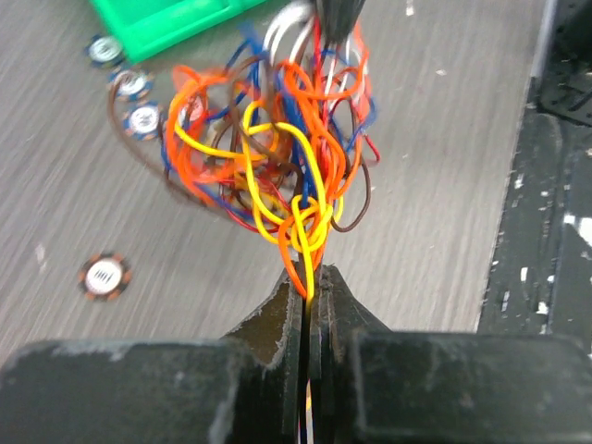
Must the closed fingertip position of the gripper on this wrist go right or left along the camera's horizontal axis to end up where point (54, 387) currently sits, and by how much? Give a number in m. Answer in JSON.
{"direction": "left", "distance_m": 0.025}

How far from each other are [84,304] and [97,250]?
46mm

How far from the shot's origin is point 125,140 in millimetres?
380

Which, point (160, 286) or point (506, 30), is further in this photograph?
point (506, 30)

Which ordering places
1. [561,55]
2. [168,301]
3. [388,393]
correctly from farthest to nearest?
[561,55]
[168,301]
[388,393]

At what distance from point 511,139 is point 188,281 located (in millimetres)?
350

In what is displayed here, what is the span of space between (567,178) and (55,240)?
48.7cm

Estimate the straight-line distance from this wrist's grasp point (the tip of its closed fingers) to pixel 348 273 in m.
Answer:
0.211

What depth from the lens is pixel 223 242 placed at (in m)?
0.357

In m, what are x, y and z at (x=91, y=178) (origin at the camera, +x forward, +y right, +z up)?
(0.368, -0.183, 0.038)

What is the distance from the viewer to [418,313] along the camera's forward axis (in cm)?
34.8

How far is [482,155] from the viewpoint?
0.395 meters

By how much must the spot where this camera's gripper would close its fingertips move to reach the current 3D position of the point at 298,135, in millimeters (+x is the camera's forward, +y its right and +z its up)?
(-16, -5, 47)

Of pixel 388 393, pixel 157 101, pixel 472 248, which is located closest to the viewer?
pixel 388 393

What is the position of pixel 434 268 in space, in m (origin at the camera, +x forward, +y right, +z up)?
(0.360, 0.127, -0.043)

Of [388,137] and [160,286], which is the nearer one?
[160,286]

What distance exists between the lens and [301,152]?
5.34 inches

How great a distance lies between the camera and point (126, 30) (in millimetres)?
358

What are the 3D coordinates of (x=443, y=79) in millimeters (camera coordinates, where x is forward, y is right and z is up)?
(419, 159, 153)

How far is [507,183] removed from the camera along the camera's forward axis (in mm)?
388

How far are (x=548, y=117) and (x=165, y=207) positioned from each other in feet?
1.322

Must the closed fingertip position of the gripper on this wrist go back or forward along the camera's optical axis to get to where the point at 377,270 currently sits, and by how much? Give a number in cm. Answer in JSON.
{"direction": "forward", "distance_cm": 20.8}

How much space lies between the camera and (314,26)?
153 millimetres

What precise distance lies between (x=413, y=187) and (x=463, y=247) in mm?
74

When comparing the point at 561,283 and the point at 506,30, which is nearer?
the point at 561,283

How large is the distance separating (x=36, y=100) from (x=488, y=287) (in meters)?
0.456

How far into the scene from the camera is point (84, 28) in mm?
412
